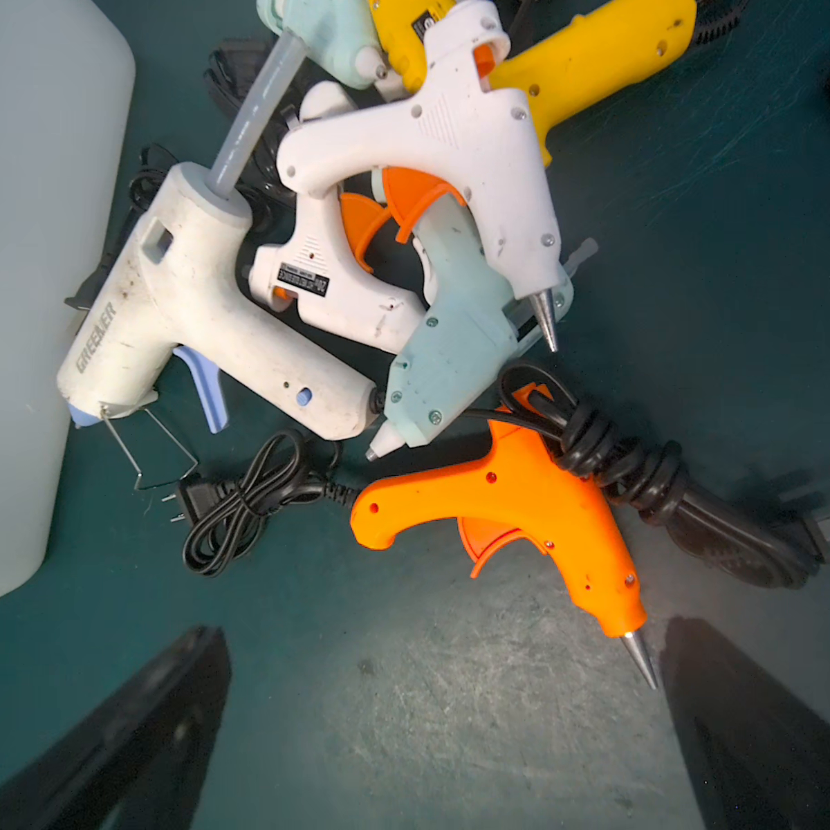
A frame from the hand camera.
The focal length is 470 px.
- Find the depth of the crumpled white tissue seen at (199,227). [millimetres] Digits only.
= Crumpled white tissue not visible
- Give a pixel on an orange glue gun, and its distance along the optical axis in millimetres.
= (513,503), 206 millimeters
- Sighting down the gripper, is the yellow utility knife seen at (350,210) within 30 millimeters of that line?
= Yellow utility knife not visible
